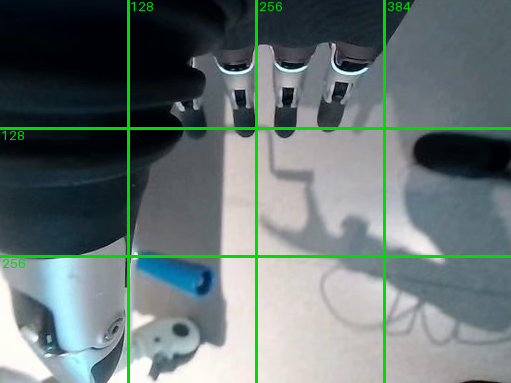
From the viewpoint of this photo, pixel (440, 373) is 0.443 m away.
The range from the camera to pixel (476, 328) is 0.424 m.
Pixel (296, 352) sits 0.536 m from the camera.
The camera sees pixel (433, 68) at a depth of 0.433 m.
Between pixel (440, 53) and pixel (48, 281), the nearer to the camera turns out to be pixel (48, 281).
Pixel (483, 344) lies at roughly 0.420 m from the camera.
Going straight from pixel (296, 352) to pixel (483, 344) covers 0.288 m.
